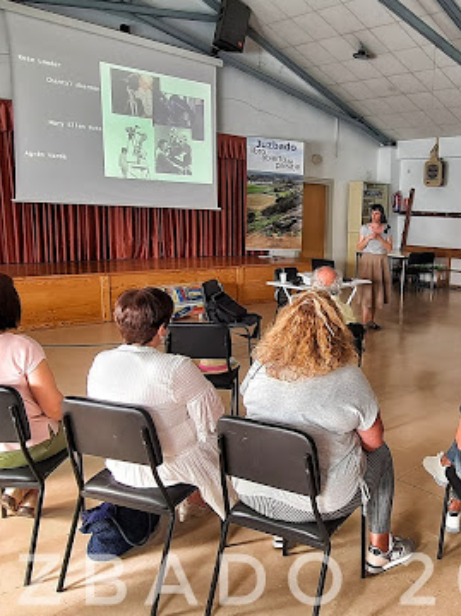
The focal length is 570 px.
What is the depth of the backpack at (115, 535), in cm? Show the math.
Opposite edges: (80, 527), (158, 526)
Real span ≈ 30.8 cm
Span in pixels = √((158 - 80)² + (527 - 526)²) = 78 px
Depth = focal length · real span / span in pixels = 570 · 30.8 / 78 = 225.1 cm
